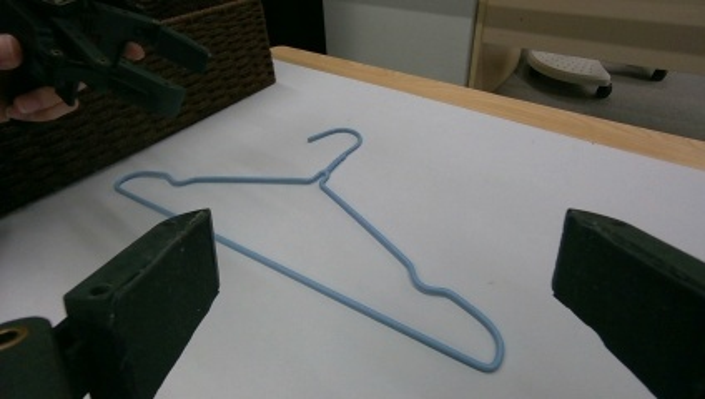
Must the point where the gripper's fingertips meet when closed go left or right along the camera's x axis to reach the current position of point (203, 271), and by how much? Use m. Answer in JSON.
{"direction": "left", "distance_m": 0.043}

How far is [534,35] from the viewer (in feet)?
4.118

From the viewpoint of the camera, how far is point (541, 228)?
0.287 meters

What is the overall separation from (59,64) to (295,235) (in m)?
0.197

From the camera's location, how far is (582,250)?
3.25 inches

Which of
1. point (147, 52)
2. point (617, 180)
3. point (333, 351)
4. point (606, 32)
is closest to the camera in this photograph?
point (333, 351)

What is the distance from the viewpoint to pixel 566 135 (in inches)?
15.47

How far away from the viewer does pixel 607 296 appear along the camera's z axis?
3.04 inches

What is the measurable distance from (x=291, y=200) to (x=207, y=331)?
0.449 ft

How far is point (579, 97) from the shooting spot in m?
1.577

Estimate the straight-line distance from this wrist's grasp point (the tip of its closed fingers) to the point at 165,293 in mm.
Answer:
63

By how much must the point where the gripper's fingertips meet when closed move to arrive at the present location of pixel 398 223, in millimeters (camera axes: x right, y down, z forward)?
(31, 11, 191)

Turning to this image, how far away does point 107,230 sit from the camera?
326 millimetres

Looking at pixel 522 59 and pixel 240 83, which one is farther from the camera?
pixel 522 59

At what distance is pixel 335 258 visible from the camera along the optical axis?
282 mm

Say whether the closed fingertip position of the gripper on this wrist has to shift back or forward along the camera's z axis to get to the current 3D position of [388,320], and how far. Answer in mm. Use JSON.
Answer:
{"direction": "forward", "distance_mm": 124}

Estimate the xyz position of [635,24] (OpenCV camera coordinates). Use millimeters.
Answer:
(840, -520, 1057)

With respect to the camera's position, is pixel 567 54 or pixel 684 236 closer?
pixel 684 236

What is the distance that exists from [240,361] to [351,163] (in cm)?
21.4

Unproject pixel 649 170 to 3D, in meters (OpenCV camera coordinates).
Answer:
(0.273, -0.027, 0.328)

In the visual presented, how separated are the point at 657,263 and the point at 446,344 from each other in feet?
0.569

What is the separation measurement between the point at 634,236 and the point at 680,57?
1369mm

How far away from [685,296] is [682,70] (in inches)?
54.84

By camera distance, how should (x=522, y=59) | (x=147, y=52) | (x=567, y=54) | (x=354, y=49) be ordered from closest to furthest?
(x=147, y=52) < (x=567, y=54) < (x=354, y=49) < (x=522, y=59)

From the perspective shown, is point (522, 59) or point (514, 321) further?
point (522, 59)

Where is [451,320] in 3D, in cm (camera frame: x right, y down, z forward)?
(6.6, 7.8, 23.5)

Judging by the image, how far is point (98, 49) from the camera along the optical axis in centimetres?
25.9
